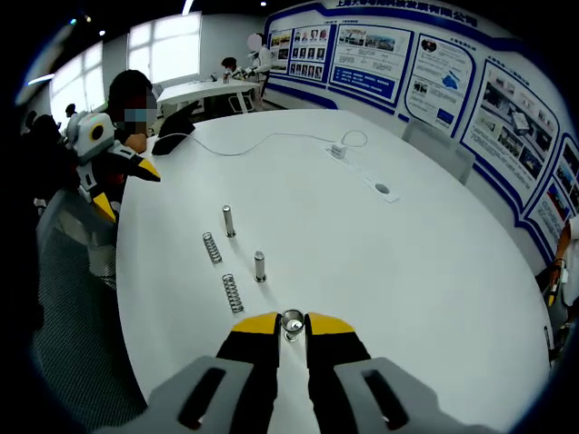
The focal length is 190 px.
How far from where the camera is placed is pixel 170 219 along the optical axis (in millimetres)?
307

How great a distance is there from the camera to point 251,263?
0.267m

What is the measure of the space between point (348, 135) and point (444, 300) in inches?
26.14

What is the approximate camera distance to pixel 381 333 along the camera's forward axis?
20.3cm

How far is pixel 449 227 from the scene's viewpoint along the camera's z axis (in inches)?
14.82

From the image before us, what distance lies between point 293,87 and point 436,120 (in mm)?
2646

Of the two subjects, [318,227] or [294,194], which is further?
[294,194]

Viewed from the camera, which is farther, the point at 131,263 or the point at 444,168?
the point at 444,168

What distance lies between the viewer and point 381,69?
61.56 inches

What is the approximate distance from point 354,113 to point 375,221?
2463 mm

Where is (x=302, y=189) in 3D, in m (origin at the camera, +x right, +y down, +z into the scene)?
(0.027, -0.058, 0.400)

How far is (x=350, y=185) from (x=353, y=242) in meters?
0.172

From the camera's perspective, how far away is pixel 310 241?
30.6cm

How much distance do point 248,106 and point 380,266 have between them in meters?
2.466

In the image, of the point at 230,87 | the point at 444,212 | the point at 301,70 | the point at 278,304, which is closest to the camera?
the point at 278,304

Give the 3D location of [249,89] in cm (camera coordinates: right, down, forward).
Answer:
(-46.1, -145.9, 180.2)

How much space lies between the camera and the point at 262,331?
76 mm

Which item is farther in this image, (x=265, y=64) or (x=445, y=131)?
(x=265, y=64)

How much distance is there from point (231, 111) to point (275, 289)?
2524mm

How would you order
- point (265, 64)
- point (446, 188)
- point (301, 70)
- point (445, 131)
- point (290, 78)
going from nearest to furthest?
point (446, 188) < point (445, 131) < point (265, 64) < point (301, 70) < point (290, 78)

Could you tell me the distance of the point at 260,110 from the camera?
2.239m

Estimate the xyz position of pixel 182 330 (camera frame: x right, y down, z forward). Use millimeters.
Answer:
(-137, 141, 183)

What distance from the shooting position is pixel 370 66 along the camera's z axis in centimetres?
165.2
